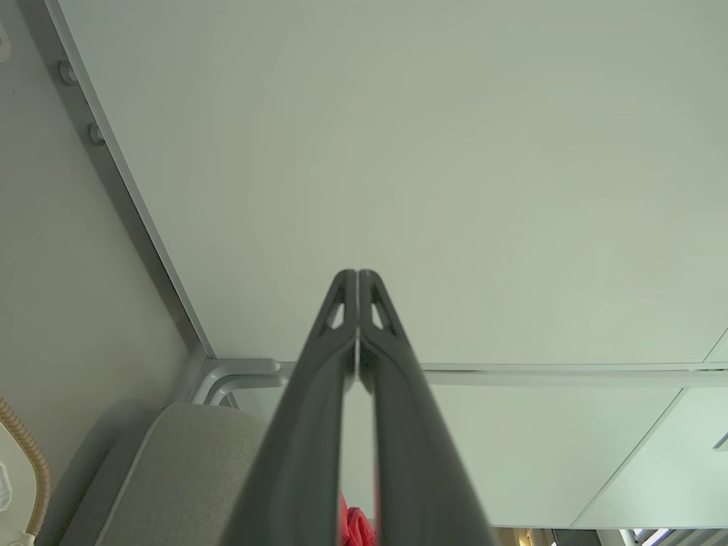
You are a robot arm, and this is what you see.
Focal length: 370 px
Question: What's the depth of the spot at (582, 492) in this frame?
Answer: about 1207 mm

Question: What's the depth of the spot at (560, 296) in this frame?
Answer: about 722 mm

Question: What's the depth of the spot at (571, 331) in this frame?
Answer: about 779 mm

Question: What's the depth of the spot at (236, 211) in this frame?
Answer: about 635 mm

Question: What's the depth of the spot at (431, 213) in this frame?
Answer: about 626 mm

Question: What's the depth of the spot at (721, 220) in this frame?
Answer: about 589 mm

